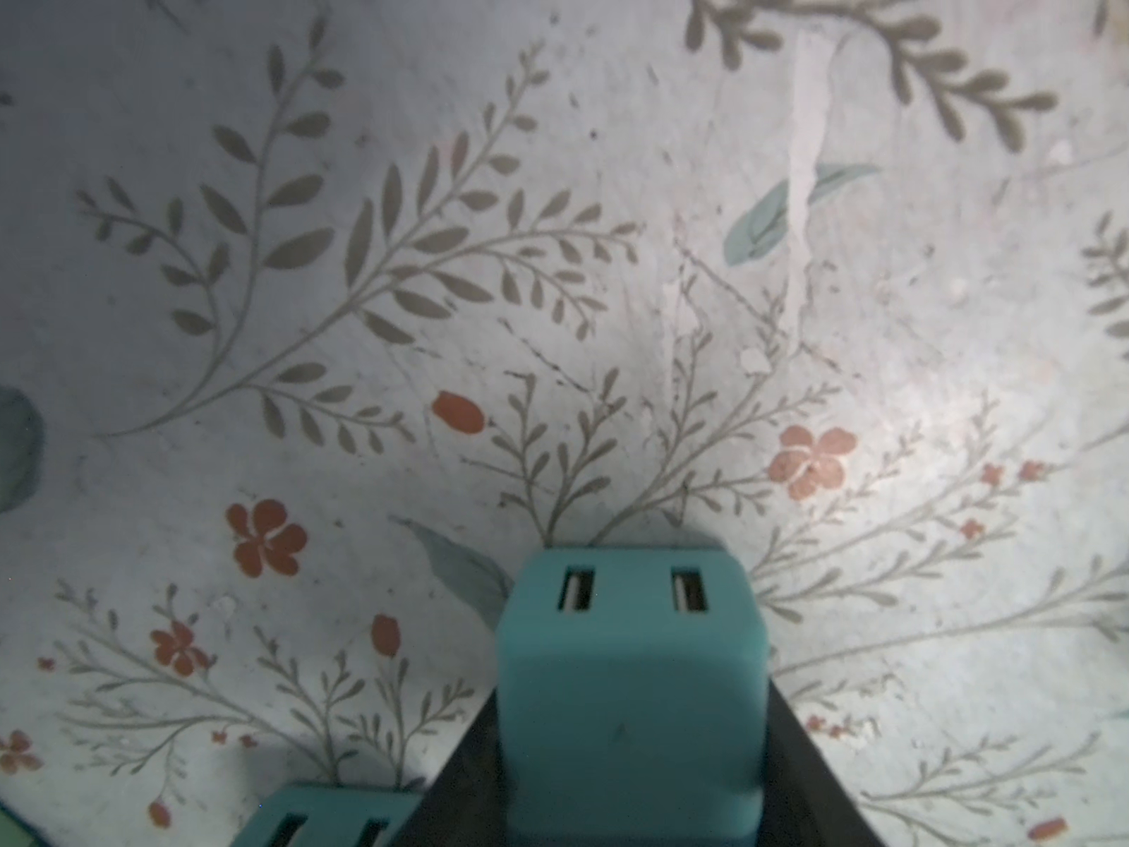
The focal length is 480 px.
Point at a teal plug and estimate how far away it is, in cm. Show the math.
Pixel: (632, 633)
Edges: (497, 697), (766, 697)
Span in the image = 766 - 497 = 269 px
Real span: about 3.9 cm
Depth = focal length * real span / span in the image = 480 * 3.9 / 269 = 7.0 cm
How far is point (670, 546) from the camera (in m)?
0.090
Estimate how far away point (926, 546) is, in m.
0.087
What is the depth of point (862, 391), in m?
0.080
